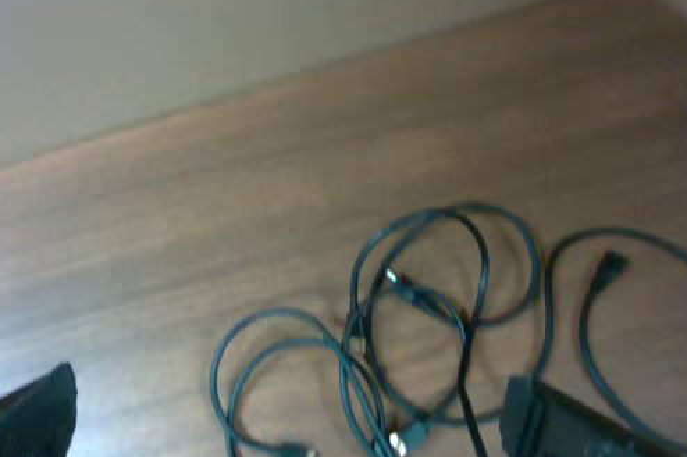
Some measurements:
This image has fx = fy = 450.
the small plug located at x=298, y=456 depth along approach from the jaw tips: 15.7 cm.
the small plug located at x=298, y=456 vertical alignment error from the gripper's centerline, hand camera: 21.2 cm down.
